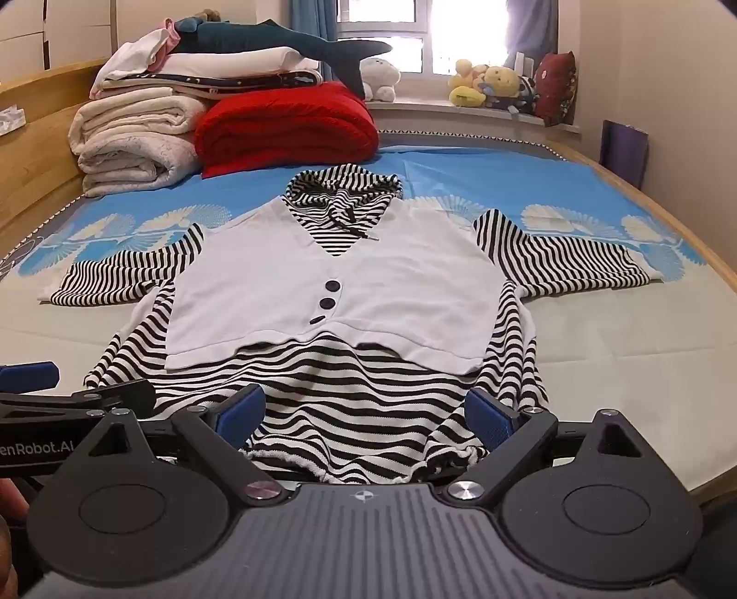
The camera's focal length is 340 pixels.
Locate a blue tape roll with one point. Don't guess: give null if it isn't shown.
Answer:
null
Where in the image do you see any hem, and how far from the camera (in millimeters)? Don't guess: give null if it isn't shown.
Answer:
(368, 460), 275 mm
